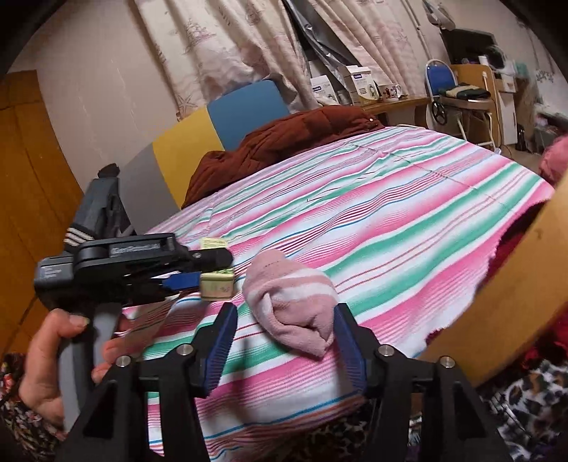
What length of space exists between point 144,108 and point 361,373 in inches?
64.20

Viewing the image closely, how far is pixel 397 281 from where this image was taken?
14.7cm

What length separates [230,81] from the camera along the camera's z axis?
0.919 m

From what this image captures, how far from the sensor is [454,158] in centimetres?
24.5

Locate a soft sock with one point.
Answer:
(293, 302)

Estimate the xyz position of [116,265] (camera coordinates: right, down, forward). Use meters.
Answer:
(-0.111, 0.011, 0.115)

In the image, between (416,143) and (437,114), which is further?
(437,114)

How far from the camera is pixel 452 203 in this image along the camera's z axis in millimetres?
181

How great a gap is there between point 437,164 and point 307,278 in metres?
0.289

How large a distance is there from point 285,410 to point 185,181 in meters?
1.159

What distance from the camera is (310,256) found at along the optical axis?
0.209m

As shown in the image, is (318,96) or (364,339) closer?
(364,339)

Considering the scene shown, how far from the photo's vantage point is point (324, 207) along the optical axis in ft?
0.898

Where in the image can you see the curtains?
(249, 53)

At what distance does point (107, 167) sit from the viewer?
1.063m

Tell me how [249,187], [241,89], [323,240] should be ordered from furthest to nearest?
[241,89]
[249,187]
[323,240]

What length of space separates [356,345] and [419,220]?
0.162 meters

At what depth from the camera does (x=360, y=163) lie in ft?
1.143

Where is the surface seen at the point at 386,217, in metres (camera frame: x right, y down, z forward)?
(0.108, -0.033, 0.209)
